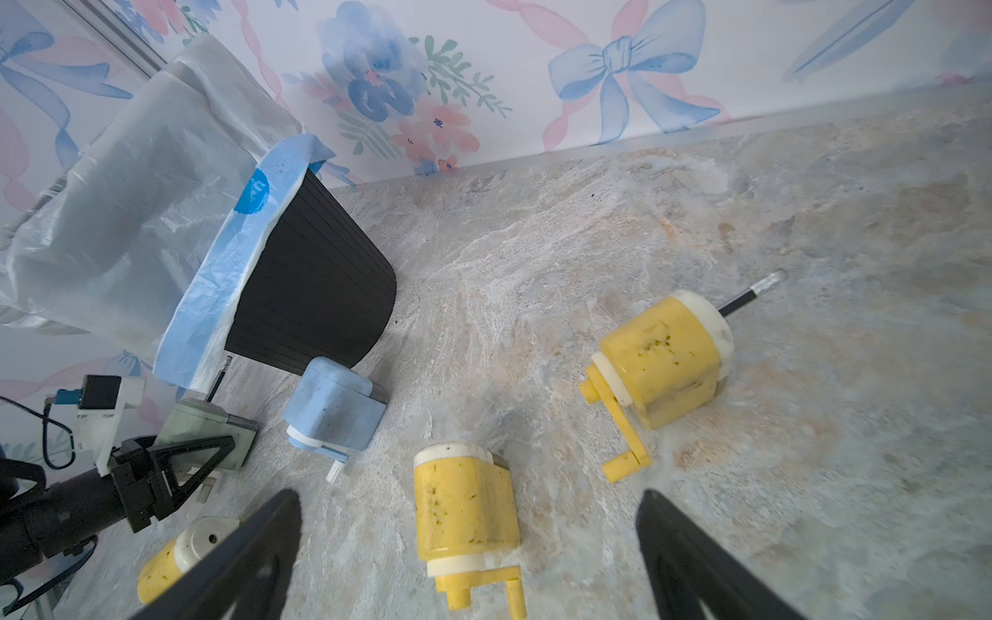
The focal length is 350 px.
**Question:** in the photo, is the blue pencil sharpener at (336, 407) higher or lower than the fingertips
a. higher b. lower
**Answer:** a

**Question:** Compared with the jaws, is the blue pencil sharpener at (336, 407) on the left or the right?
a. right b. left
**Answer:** b

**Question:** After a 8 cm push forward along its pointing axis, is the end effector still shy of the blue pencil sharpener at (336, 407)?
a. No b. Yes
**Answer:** b

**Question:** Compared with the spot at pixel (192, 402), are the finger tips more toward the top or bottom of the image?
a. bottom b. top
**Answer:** a

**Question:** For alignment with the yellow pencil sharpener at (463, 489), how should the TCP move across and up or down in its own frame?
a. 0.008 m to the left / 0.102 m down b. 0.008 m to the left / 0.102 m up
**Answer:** a

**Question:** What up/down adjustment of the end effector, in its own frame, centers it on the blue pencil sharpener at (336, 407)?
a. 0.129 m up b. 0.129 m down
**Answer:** b

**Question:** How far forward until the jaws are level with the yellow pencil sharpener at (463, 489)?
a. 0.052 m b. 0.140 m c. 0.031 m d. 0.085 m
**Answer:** d

